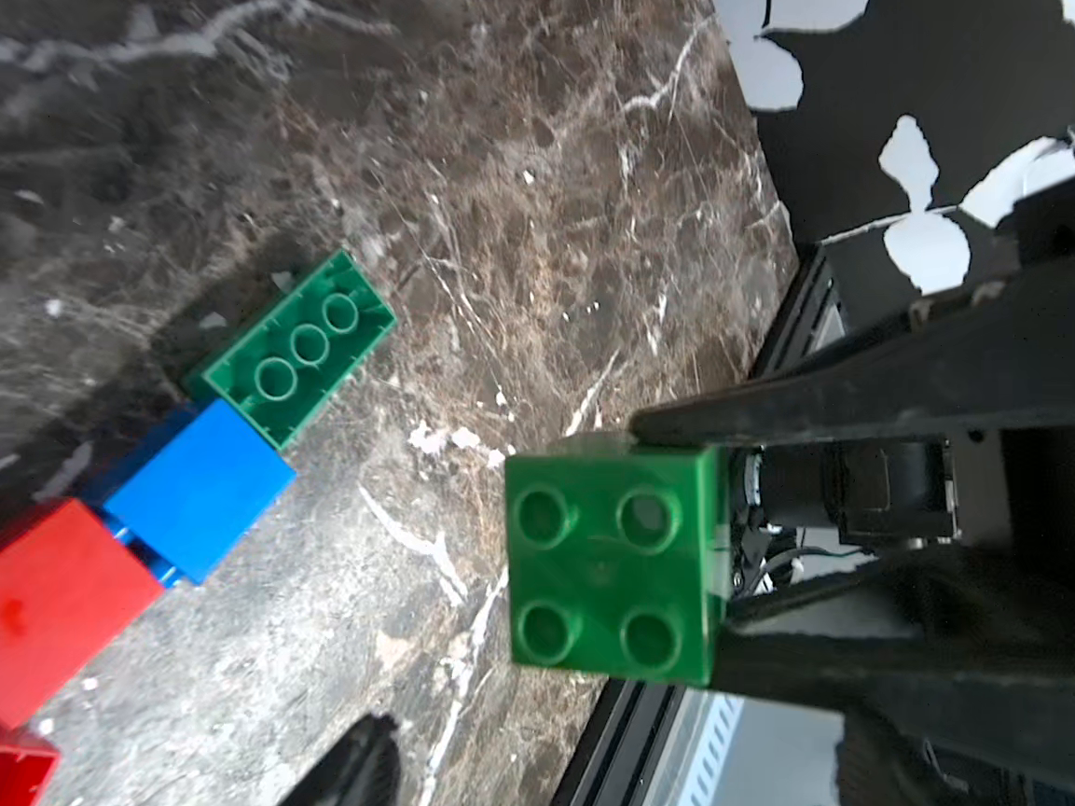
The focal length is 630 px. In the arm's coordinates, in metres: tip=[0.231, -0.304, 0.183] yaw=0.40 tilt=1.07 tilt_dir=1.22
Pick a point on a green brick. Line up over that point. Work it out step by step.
Green brick: pixel (618, 559)
Spot straight below the gripper: (195, 638)
Error right in the picture ~ -0.007 m (as if seen from straight overhead; perspective puts the point's pixel right of the landing spot)
Error up in the picture ~ 0.026 m
Picture right, in the arm's axes = (cos(yaw), sin(yaw)) = (cos(0.40), sin(0.40)) = (0.921, 0.389)
Picture up, in the arm's axes = (-sin(yaw), cos(yaw)) = (-0.389, 0.921)
Move = error right * picture right + error up * picture up = -0.007 * (0.921, 0.389) + 0.026 * (-0.389, 0.921) = (-0.017, 0.021) m
Goal = tip + move = (0.231, -0.304) + (-0.017, 0.021) = (0.214, -0.283) m
Length of the move = sqrt((-0.017)**2 + 0.021**2) = 0.027 m
Lined up before moving (within 0.02 m)? 0.027 >= 0.02, so no
